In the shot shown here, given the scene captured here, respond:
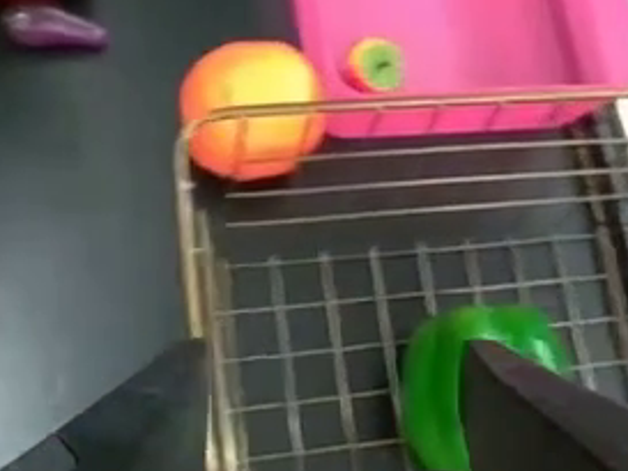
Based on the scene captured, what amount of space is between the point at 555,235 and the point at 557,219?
0.01m

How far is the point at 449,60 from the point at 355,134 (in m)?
0.09

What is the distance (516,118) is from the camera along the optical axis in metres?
0.44

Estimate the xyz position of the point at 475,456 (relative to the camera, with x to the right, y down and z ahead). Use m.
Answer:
(0.022, 0.030, 0.102)

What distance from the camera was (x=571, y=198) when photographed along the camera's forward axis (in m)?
0.46

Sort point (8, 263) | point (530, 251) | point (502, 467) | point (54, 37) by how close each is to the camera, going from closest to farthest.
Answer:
point (502, 467), point (8, 263), point (54, 37), point (530, 251)

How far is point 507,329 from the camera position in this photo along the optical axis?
0.35m

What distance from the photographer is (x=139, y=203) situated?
15.89 inches

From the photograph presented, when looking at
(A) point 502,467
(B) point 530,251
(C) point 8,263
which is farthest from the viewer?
(B) point 530,251

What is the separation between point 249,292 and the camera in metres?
0.40

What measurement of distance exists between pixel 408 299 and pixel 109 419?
351mm

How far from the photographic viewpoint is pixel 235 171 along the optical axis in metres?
0.38

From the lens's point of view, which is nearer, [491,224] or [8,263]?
[8,263]

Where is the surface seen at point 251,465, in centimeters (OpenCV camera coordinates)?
(-3.2, 11.6, 37.5)

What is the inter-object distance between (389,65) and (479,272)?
129mm

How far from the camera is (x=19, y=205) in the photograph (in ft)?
1.28

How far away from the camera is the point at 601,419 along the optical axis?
80 mm

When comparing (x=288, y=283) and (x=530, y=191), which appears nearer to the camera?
(x=288, y=283)

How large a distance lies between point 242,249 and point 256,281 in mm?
19

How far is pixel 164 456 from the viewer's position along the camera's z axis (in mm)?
77

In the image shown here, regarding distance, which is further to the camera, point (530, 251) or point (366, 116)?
point (530, 251)

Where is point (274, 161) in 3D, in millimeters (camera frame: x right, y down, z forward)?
(-20, -37, 382)

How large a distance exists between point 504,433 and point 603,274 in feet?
1.27
